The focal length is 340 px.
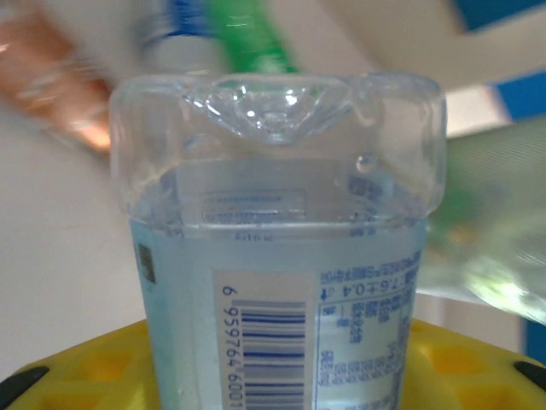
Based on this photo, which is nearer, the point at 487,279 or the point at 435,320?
the point at 487,279

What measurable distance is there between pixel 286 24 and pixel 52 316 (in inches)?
15.70

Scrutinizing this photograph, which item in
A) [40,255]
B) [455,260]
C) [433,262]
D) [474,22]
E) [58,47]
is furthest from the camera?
[474,22]

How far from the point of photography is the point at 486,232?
34.2 centimetres

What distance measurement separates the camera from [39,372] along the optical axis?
6.2 cm

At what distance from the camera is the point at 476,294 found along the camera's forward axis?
389 mm

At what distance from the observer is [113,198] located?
267 mm

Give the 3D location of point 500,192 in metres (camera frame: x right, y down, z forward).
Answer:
(0.229, -0.012, 0.336)

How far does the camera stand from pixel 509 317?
2.248 ft

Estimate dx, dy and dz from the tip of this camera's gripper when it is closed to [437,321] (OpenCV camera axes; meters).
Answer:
(0.337, 0.207, 0.595)

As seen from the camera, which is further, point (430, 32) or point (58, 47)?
point (430, 32)

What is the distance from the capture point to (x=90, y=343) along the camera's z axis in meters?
0.07

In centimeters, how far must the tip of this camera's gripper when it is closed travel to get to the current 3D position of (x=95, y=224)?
21.5

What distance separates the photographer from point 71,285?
24.3 centimetres

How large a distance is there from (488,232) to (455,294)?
0.12 metres

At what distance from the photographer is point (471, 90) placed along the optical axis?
624mm

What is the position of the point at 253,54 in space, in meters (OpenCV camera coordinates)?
(-0.019, -0.142, 0.317)

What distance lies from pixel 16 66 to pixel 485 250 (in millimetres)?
417

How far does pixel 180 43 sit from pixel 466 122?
0.67 m

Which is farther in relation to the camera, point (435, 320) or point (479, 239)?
point (435, 320)

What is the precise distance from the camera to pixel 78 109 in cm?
20.9

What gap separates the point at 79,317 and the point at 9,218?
0.09m

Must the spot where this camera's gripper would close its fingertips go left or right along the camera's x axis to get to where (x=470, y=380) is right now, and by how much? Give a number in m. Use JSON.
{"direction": "right", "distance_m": 0.033}

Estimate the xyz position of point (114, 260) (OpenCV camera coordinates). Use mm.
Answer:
(-126, 44, 265)

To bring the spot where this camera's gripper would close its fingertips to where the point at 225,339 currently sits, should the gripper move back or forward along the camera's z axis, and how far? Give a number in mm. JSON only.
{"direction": "back", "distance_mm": 40}

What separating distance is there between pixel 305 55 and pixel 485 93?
40.1cm

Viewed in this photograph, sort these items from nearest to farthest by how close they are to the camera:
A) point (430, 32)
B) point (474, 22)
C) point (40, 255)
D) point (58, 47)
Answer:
point (58, 47) < point (40, 255) < point (474, 22) < point (430, 32)
